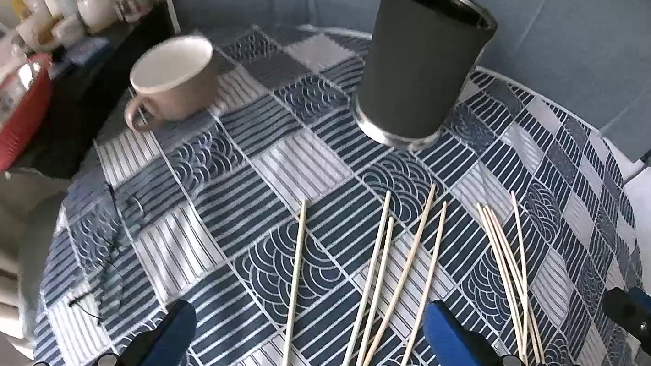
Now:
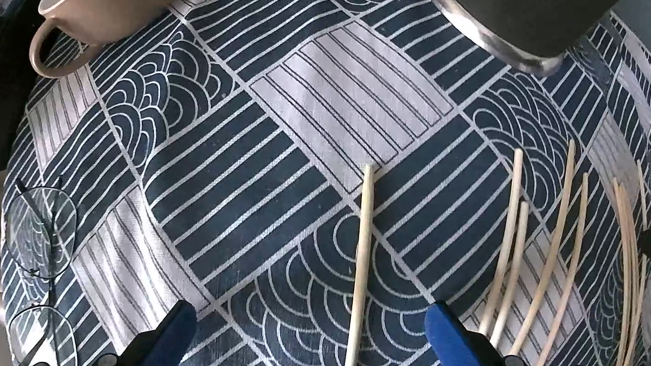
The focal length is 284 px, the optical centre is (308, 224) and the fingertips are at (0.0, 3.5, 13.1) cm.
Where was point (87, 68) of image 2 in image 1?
[151, 132]
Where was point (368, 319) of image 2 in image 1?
[302, 270]
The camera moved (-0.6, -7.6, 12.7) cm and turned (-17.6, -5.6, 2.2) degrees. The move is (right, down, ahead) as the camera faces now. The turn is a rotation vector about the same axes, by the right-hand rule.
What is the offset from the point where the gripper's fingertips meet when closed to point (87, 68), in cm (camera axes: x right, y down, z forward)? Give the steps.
In image 1: (151, 132)
Lens distortion: too large to triangulate
Depth by eye: about 13.7 cm
Right of the camera: about -16.3 cm
Down from the camera: about -11.5 cm
Offset = (right, down, depth) - fingertips = (-16.3, -11.5, 13.7) - (0.0, 3.5, 13.1) = (-16.3, -15.0, 0.6) cm
Would the fingertips close on that exact spot? no
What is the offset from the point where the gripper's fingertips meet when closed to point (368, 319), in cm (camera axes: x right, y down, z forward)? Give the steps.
In image 1: (302, 270)
Lens distortion: small
Corrected for the turn = (302, 270) rotated by (17.6, 5.6, -2.2) degrees = (330, 182)
Shift in y = 182 - 319 = -137 px
Pixels from centre = 182 - 224 = -42 px
Depth = (focal length * move down - pixels from centre * move ahead) / shift = (284 * (-7.6) - (-42) * 12.7) / (-137) = (-2158.4 - (-533.4)) / (-137) = -1625 / (-137) = 11.9 cm
Right of the camera: about 2.7 cm
Down from the camera: about 4.2 cm
Offset = (right, down, depth) - fingertips = (2.7, 4.2, 11.9) - (0.0, 3.5, 13.1) = (2.7, 0.7, -1.2) cm
Would the fingertips close on that exact spot? maybe
